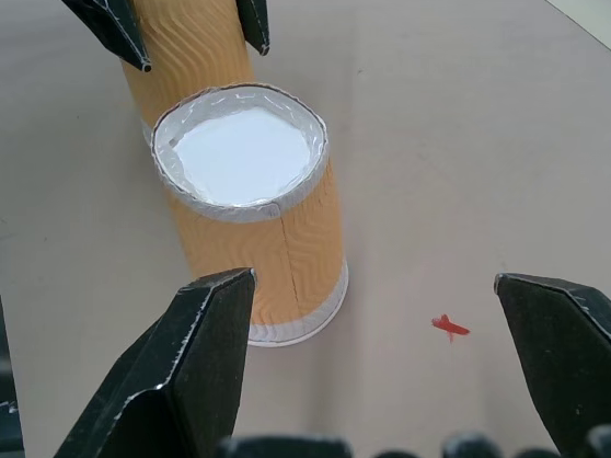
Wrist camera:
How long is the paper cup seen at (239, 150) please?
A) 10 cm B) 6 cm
A
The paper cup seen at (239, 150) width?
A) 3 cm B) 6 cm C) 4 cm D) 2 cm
B
